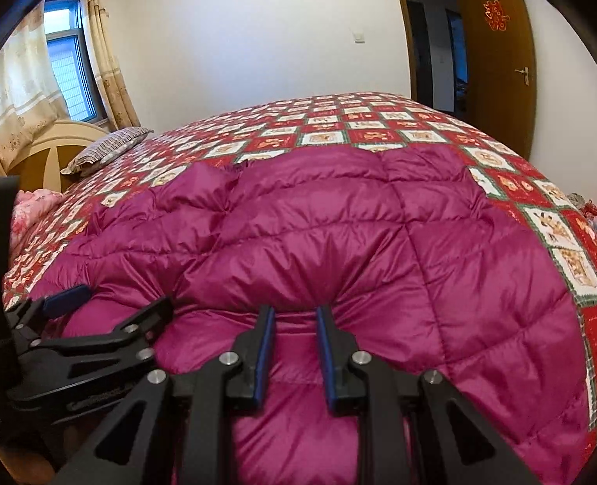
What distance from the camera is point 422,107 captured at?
0.610 m

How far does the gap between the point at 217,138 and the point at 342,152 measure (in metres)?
0.494

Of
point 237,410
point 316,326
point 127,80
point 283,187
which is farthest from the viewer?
point 127,80

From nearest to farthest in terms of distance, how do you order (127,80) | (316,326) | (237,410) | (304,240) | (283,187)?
(237,410) < (316,326) < (304,240) < (283,187) < (127,80)

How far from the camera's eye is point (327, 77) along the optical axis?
1613mm

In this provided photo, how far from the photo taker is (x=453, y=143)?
1.074 feet

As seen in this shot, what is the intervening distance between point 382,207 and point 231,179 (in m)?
0.116

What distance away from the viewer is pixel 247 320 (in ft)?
0.377

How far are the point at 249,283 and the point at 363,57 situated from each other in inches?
83.70

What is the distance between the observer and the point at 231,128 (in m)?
0.643

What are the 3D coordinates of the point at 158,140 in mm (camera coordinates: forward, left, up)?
(942, 669, 500)

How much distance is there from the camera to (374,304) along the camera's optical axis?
108 mm

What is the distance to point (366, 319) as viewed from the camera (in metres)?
0.105

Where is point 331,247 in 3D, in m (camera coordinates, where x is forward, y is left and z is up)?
(0.120, -0.017, -0.003)

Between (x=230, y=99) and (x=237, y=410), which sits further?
(x=230, y=99)

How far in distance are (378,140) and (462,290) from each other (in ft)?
1.077

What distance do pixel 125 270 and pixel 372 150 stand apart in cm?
33.0

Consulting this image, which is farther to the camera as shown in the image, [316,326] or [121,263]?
[121,263]

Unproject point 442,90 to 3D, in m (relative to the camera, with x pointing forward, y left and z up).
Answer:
(2.661, -2.230, 2.384)

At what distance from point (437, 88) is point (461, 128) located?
139.63 inches

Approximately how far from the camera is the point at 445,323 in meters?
0.090

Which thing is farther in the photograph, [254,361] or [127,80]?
[127,80]

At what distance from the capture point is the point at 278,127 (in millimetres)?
516
